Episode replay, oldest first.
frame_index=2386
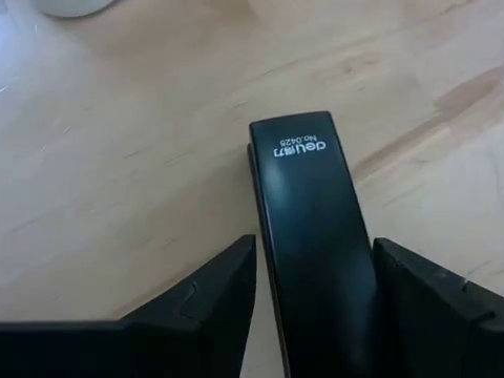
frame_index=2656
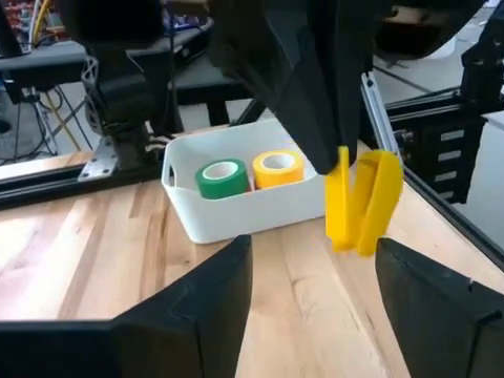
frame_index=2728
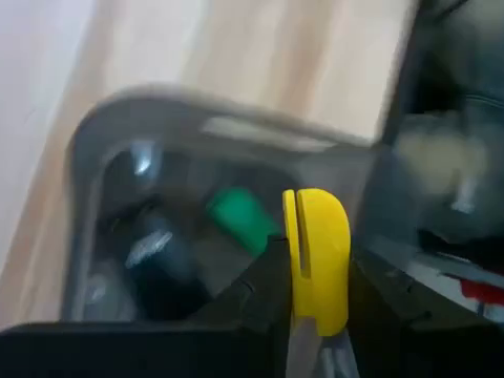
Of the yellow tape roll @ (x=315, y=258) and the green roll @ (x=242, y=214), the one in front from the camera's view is the yellow tape roll.
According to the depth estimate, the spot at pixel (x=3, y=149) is 200 mm from the camera.
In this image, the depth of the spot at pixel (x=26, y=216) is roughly 207 mm.
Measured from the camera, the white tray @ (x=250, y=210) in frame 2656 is 371 mm away.
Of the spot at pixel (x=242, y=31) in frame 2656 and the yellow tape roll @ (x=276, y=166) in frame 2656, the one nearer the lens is the spot at pixel (x=242, y=31) in frame 2656.
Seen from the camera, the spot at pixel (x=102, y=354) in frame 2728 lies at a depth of 37 mm.
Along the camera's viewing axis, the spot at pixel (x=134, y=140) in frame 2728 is 217 mm out.
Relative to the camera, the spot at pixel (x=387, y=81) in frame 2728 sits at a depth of 327 mm.
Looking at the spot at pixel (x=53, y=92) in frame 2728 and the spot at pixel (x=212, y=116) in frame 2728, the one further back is the spot at pixel (x=212, y=116) in frame 2728.
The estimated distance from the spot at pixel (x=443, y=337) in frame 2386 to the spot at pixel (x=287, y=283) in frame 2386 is 40 mm.
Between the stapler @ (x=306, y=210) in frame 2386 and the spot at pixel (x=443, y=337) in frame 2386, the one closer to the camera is the spot at pixel (x=443, y=337) in frame 2386.
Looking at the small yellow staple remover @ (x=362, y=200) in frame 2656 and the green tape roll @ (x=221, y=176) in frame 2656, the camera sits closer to the small yellow staple remover.
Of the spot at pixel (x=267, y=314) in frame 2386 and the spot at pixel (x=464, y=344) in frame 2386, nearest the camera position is the spot at pixel (x=464, y=344) in frame 2386.
